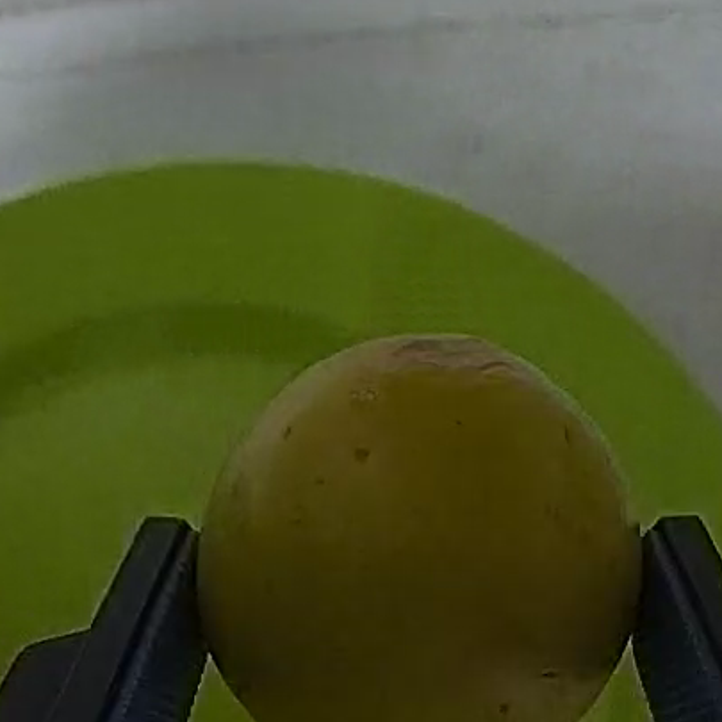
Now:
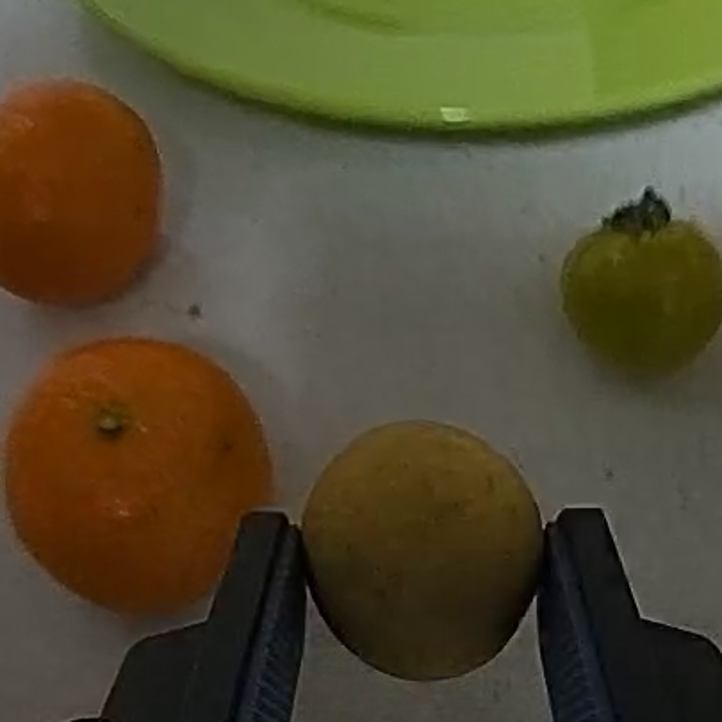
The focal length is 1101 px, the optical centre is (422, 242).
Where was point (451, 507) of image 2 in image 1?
moved
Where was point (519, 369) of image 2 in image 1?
out of view
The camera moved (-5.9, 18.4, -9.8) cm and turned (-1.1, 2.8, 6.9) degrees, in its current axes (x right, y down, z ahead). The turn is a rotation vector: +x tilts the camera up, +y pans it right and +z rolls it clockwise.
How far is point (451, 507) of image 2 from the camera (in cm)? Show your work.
Same point in image 1: it moved, so can't triangulate
Depth ≈ 11.0 cm
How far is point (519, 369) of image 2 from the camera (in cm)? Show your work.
Same point in image 1: out of view, so can't triangulate
Depth ≈ 19.5 cm
